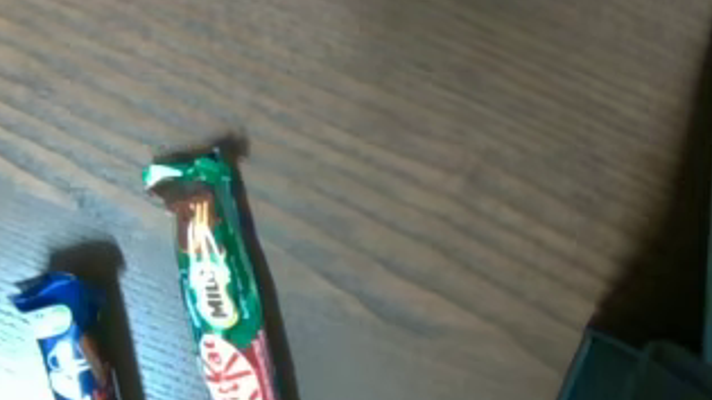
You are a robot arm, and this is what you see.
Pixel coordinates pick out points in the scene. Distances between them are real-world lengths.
Query: distance between the spot at column 627, row 125 and the spot at column 98, row 136? Answer in a sentence.
Result: As the crow flies, the spot at column 627, row 125 to the spot at column 98, row 136 is 0.23 m.
Query: How far is the spot at column 105, row 340 from me, looking through this camera? Answer in a sentence.
Result: The spot at column 105, row 340 appears at a camera distance of 0.31 m.
Query: What's the distance from my viewpoint to the spot at column 193, row 310? Answer in a sentence.
Result: From the viewpoint of this photo, the spot at column 193, row 310 is 0.29 m away.
Query: Estimate depth: the spot at column 170, row 340. Answer in a sentence.
Result: The estimated depth of the spot at column 170, row 340 from the camera is 0.31 m.
Query: camera to the spot at column 98, row 136 distance pls
Answer in a sentence.
Result: Measured from the camera, the spot at column 98, row 136 is 0.30 m away.
Query: how far away is the spot at column 636, row 89 from the camera in this shot
Answer in a sentence.
Result: The camera sees the spot at column 636, row 89 at a depth of 0.33 m.
Query: From the camera's point of view, is the spot at column 627, row 125 more than 0.48 m away?
Result: no
